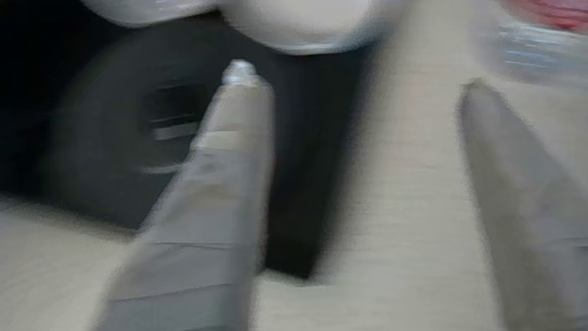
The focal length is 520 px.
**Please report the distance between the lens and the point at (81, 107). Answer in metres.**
~0.306 metres

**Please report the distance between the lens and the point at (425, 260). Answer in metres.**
~0.270 metres

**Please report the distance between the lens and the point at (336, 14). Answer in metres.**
~0.323 metres

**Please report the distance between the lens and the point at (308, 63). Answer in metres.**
~0.325 metres

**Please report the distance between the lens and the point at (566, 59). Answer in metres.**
~0.309 metres

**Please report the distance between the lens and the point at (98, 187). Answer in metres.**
~0.288 metres

